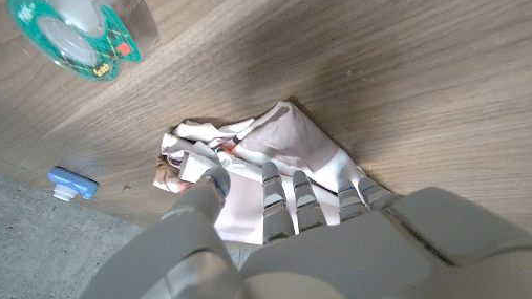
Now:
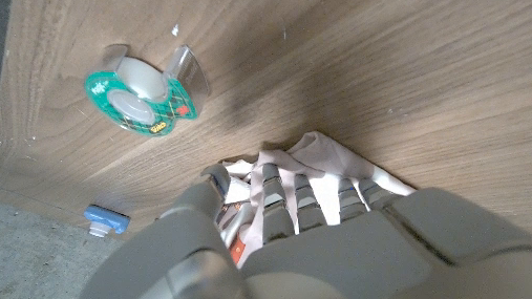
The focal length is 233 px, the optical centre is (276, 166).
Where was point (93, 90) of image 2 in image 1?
[20, 15]
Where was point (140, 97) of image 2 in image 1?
[74, 28]
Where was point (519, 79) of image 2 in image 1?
[476, 43]
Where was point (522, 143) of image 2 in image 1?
[478, 120]
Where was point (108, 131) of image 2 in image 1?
[58, 78]
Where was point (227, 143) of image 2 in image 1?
[186, 101]
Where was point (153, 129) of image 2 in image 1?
[97, 72]
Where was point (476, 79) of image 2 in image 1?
[433, 40]
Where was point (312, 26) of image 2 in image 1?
out of view
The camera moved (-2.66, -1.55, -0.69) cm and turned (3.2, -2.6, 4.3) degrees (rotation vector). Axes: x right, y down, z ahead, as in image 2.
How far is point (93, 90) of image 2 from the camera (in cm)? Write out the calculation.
Match in image 1: (20, 15)
Lens distortion: small, but non-square pixels can throw off triangulation
Depth by eye: about 14.9 cm
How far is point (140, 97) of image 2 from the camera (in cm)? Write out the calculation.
Match in image 1: (74, 28)
Lens distortion: small, but non-square pixels can throw off triangulation
Depth by eye: about 14.7 cm
